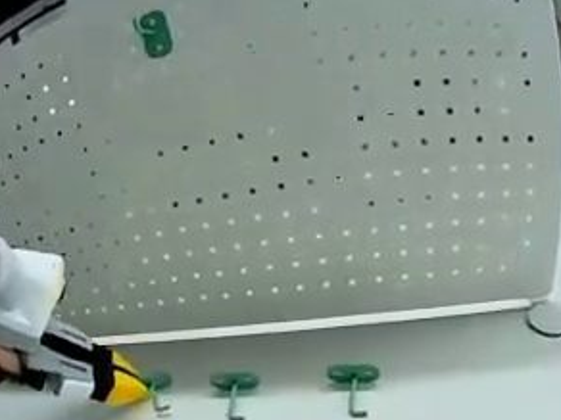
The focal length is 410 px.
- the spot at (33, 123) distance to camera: 362 mm.
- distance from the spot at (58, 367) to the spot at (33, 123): 250 mm.
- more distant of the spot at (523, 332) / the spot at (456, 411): The spot at (523, 332).
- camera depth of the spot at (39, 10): 3050 mm.
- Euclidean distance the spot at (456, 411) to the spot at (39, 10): 4246 mm.
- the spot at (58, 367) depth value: 268 mm.
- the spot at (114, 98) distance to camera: 348 mm.
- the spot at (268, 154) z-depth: 352 mm.
